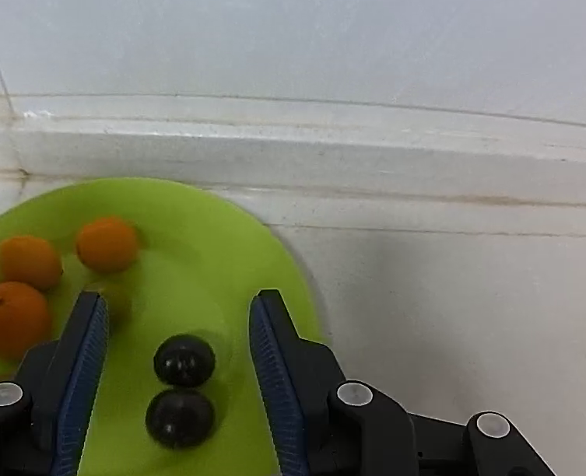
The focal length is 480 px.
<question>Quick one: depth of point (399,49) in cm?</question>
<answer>about 25.3 centimetres</answer>
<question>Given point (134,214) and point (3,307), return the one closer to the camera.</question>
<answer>point (3,307)</answer>
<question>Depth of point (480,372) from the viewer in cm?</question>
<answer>about 24.4 centimetres</answer>
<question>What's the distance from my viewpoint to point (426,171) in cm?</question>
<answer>about 30.4 centimetres</answer>
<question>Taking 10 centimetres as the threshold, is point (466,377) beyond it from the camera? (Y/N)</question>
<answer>Y</answer>
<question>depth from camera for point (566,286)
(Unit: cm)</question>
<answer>about 28.2 centimetres</answer>
